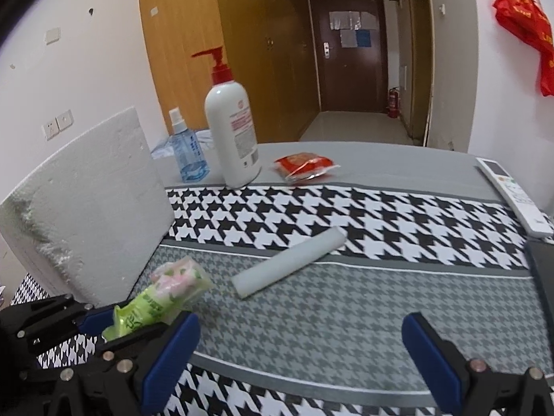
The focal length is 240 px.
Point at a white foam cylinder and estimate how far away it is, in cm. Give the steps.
Pixel: (288, 262)
Endpoints: (235, 289), (344, 234)
Span in the image = √((344 − 235)² + (289 − 234)²) = 122 px
Actual span ≈ 10.8 cm
Distance = focal length × actual span ÷ span in the image = 240 × 10.8 ÷ 122 = 21.2 cm
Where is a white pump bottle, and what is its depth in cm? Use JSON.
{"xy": [233, 131], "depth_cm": 27.6}
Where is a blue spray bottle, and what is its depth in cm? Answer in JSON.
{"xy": [187, 151], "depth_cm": 34.1}
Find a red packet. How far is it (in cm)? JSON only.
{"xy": [304, 165], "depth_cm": 30.1}
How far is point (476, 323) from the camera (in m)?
0.15
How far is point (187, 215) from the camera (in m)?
0.30
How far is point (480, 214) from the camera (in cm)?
23.7
